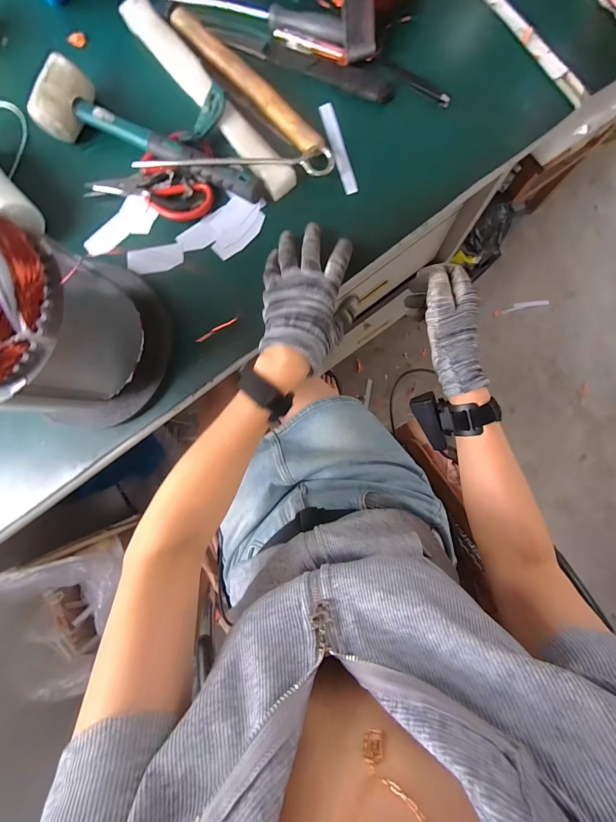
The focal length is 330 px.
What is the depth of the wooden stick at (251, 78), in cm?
37.9
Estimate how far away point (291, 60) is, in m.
0.374
